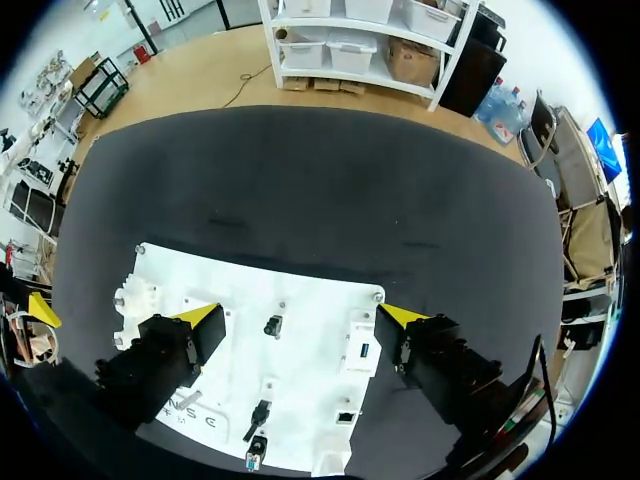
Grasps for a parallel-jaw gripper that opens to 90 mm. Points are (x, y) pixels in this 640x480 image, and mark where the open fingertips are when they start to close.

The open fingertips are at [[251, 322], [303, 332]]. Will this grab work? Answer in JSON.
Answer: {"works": true}

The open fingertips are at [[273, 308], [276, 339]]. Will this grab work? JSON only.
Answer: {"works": true}

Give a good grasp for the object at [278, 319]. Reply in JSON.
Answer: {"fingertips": [[261, 319], [294, 327]]}

